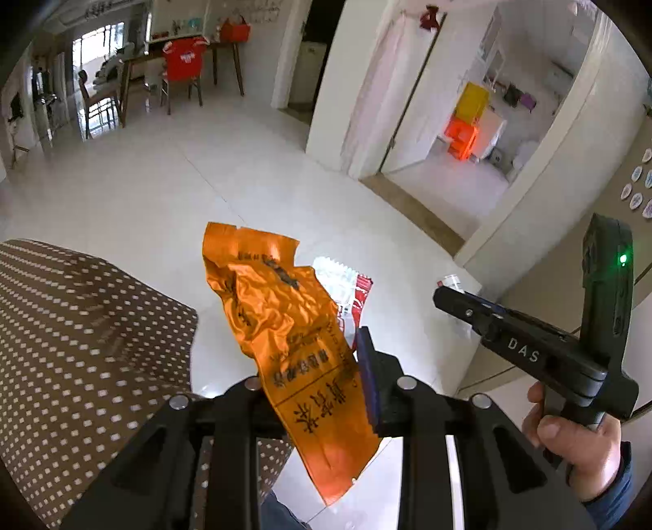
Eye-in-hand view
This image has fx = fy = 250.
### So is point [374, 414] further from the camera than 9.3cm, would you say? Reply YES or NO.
NO.

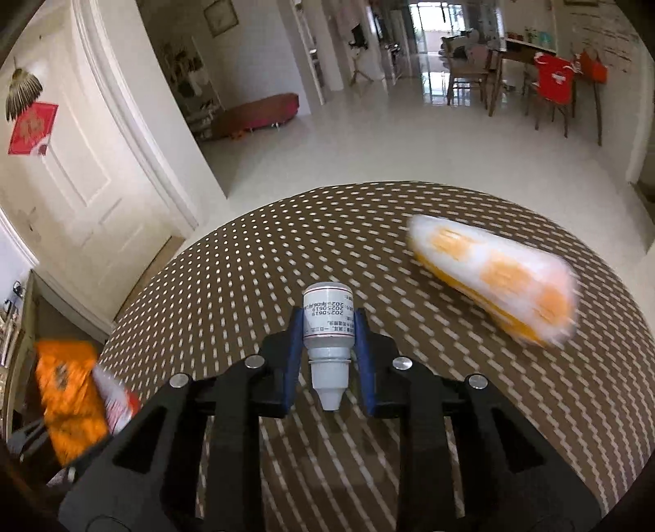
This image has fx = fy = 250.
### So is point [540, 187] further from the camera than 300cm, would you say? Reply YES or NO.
NO.

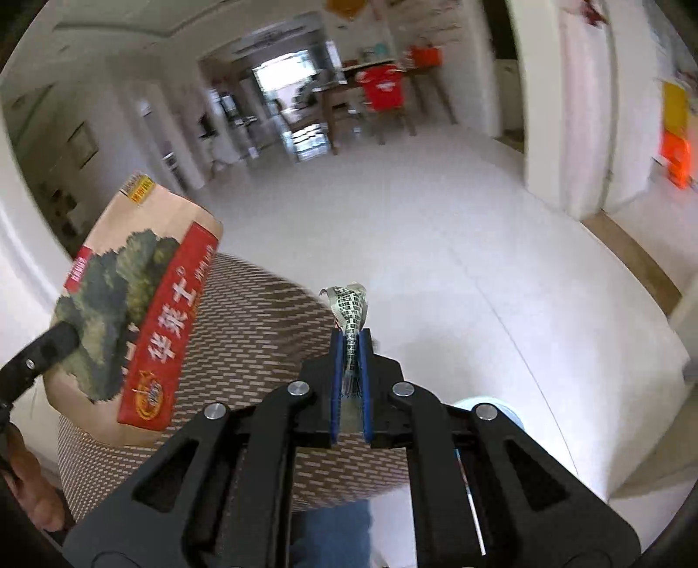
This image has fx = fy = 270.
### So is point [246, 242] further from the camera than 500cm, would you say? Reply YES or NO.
NO.

